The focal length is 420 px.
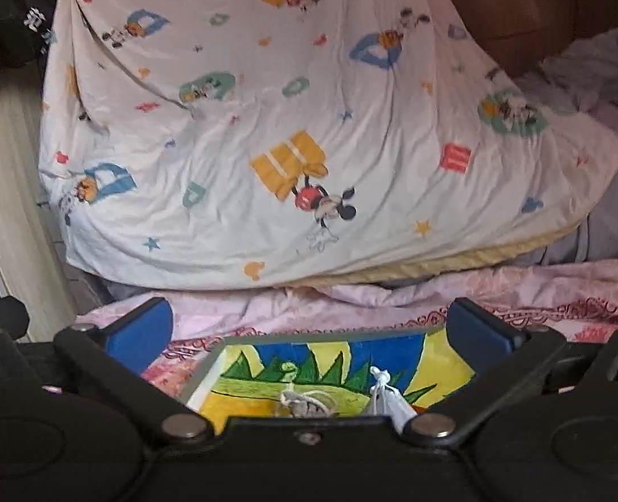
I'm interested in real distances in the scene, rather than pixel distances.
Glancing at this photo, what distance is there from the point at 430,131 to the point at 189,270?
0.45 meters

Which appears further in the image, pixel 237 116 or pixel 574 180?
pixel 237 116

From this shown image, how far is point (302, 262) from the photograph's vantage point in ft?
1.90

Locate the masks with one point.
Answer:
[386, 396]

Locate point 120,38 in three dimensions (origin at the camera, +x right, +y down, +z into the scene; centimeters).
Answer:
(-52.1, -57.0, 95.7)

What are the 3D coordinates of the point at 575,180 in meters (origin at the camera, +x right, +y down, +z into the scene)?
(0.407, -0.100, 0.541)

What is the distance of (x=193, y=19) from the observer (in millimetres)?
973

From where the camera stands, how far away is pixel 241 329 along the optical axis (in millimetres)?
594

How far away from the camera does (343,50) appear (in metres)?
0.78

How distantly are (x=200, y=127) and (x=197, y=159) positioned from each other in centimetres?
12.1

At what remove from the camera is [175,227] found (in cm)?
66.8

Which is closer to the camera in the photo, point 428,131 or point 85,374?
point 85,374

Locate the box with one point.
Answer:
[315, 365]

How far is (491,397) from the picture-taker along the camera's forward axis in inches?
2.55

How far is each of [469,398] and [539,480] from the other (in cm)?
2.2

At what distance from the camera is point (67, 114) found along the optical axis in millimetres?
859

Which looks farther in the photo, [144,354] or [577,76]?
[577,76]

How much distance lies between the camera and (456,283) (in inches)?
20.36

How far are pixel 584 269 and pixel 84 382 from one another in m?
0.57
